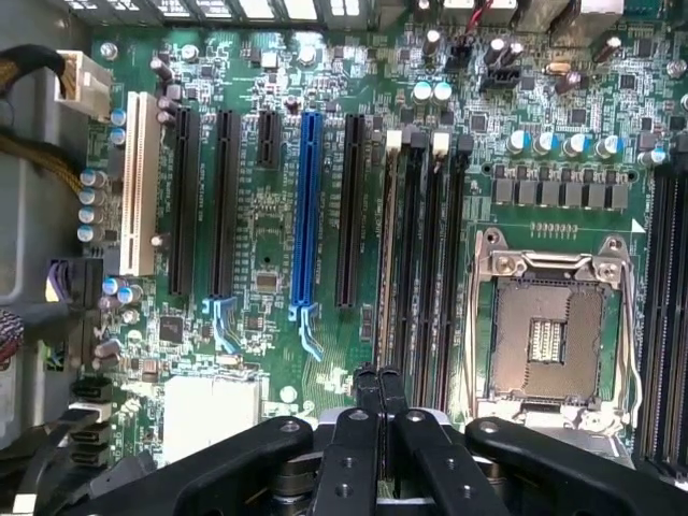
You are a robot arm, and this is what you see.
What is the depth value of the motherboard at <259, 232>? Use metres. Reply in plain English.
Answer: Somewhere near 0.208 meters.
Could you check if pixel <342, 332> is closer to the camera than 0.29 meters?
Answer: yes
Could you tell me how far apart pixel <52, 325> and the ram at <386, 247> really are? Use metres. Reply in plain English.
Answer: Estimated: 0.139 meters.
